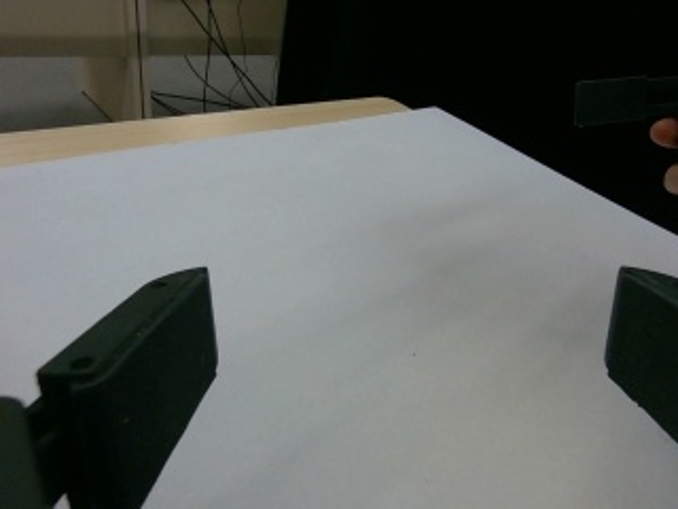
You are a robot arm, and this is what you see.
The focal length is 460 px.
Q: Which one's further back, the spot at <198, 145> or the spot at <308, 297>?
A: The spot at <198, 145>.
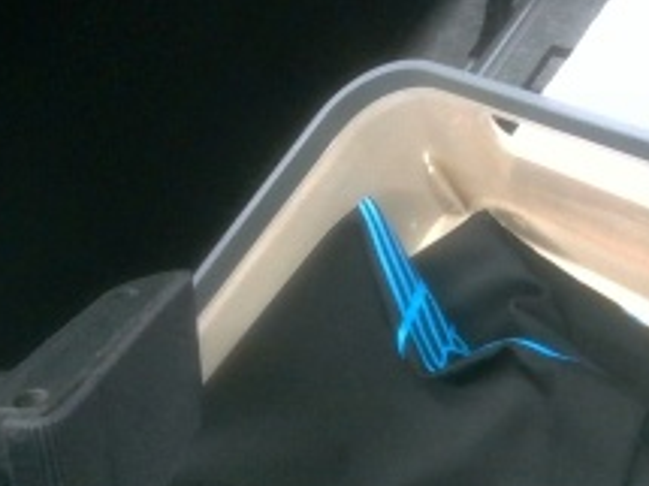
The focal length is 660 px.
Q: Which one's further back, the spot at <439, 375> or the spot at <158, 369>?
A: The spot at <439, 375>.
